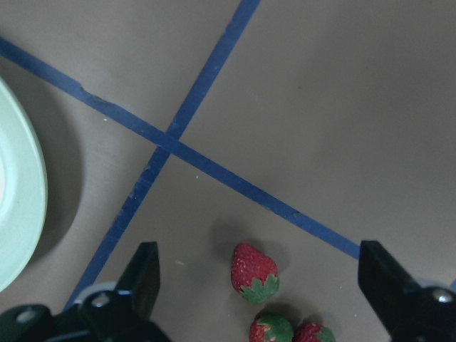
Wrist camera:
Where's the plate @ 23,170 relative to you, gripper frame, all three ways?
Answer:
14.1 centimetres to the left, then 2.9 centimetres up, then 4.7 centimetres forward.
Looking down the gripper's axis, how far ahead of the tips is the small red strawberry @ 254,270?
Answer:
5.1 centimetres.
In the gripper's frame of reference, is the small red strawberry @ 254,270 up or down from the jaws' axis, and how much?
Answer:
3.8 centimetres down.
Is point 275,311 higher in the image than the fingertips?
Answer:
No.
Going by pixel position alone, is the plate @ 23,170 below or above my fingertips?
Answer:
Above.
